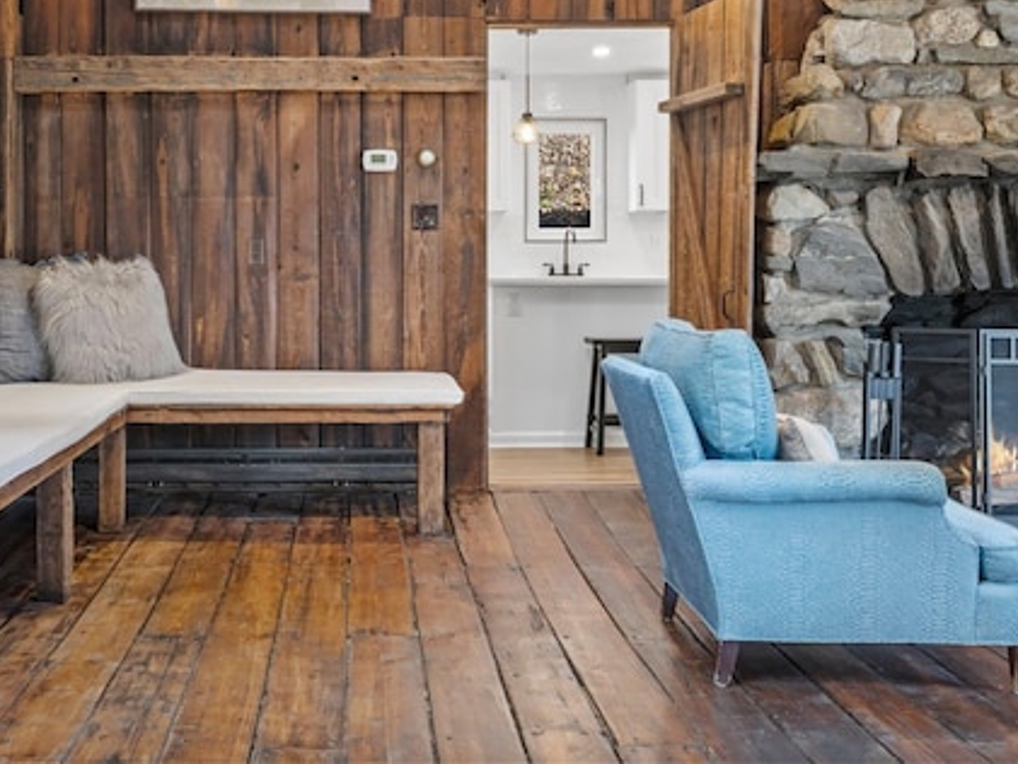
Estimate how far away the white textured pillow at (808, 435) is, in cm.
284.6
